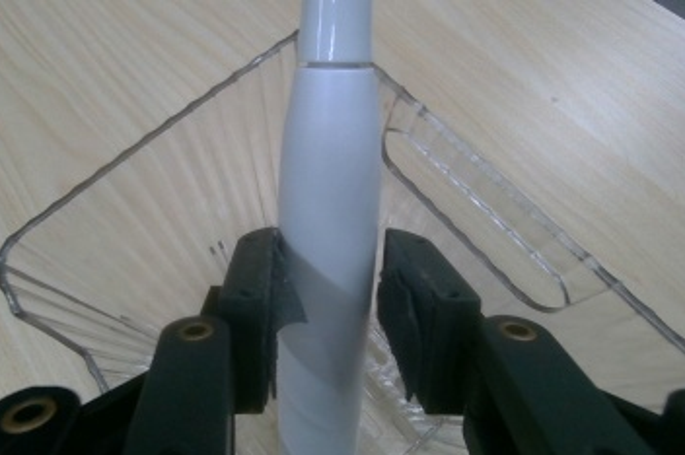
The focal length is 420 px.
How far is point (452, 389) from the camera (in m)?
0.075
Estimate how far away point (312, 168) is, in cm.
8.1
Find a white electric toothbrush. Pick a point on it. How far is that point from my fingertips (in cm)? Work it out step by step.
Where the fingertips would meet: at (324, 257), depth: about 11.2 cm
White electric toothbrush: at (329, 160), depth: about 8.0 cm
Ahead = object depth - fingertip depth = 8.0 - 11.2 = -3.2 cm
Right of the fingertips: about -0.2 cm
Down from the fingertips: about -2.0 cm
Total distance = sqrt(ahead^2 + right^2 + down^2) = sqrt((-3.2)^2 + (-0.2)^2 + (-2.0)^2) = 3.8 cm
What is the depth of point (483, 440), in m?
0.066
